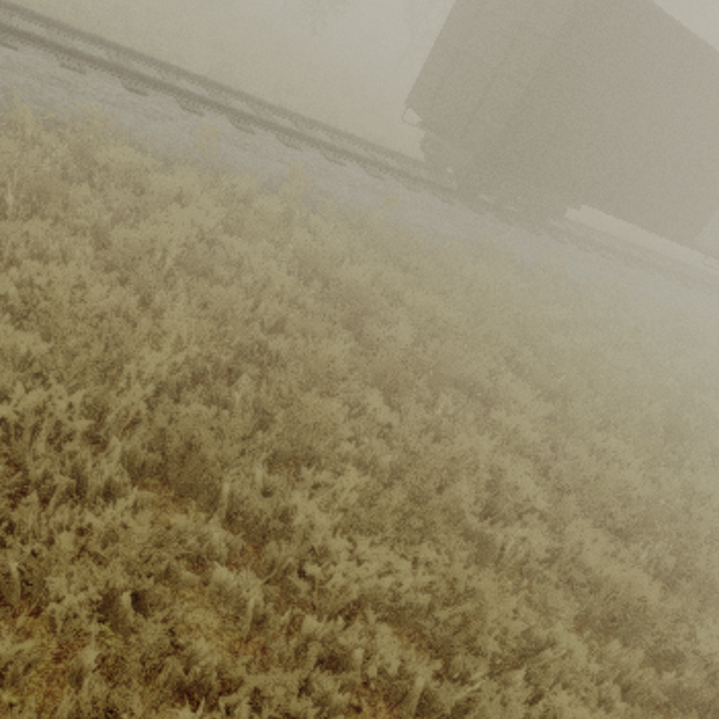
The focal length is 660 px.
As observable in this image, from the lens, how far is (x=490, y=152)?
44.6 ft

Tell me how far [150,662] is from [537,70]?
12.6 meters

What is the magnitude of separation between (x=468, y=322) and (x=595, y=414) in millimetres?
2240

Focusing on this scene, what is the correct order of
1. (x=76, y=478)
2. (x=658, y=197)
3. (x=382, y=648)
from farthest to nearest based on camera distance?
1. (x=658, y=197)
2. (x=76, y=478)
3. (x=382, y=648)

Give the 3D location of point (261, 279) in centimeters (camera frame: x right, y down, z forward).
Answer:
(-119, -93, 774)

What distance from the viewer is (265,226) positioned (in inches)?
360

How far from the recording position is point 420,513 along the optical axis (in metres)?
5.48

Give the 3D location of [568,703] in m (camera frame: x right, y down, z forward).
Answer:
(1.42, 2.37, 4.52)

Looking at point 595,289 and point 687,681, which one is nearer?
point 687,681

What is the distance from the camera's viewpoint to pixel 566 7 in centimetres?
1259

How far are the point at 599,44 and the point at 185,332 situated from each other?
11.2 m

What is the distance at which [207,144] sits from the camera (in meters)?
10.1

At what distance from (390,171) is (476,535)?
9847 mm

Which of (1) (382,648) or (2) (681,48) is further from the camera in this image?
(2) (681,48)

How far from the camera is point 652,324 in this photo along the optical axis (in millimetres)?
16649

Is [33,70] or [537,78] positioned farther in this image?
[537,78]

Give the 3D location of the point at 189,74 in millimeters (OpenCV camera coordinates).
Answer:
(-3320, -5469, 12720)

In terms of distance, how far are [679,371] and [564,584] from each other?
8138 millimetres

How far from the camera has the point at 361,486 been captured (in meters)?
5.20

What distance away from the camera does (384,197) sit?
43.3 feet

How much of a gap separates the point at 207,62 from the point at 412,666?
1552 cm

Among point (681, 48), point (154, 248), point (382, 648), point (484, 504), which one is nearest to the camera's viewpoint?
point (382, 648)
